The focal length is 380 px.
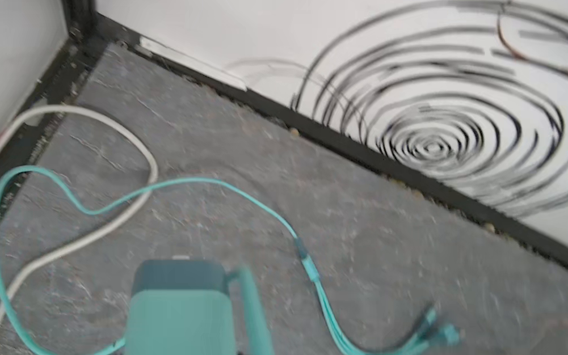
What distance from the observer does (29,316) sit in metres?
0.290

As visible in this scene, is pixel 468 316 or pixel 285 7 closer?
pixel 285 7

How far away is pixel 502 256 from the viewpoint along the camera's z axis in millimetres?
501

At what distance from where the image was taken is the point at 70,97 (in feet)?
1.172

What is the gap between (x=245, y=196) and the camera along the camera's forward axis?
402 millimetres

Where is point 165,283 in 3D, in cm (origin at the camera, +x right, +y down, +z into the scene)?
(-3.2, 2.7, 9.9)

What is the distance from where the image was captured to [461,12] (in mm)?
355

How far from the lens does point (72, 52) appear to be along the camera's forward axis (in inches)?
15.28

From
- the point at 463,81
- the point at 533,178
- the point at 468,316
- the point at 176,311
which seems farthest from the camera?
the point at 533,178

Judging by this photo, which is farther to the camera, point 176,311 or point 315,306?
point 315,306

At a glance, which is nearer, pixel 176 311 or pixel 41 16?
pixel 176 311

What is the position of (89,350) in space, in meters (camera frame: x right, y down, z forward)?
(-0.166, 0.140, 0.304)

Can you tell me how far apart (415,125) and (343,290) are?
0.189m

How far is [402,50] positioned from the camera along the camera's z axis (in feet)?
1.300

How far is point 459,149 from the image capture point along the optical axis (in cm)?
49.0

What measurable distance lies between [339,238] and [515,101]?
0.199m

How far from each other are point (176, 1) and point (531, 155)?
0.399 meters

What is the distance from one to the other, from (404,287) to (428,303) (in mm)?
27

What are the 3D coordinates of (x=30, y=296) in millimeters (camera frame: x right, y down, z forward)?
(-220, 99, 294)

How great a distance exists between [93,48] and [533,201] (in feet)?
1.750

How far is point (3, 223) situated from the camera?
0.981ft

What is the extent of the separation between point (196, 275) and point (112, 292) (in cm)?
26.6

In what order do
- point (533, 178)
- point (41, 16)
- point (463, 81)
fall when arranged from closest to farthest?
point (41, 16) → point (463, 81) → point (533, 178)
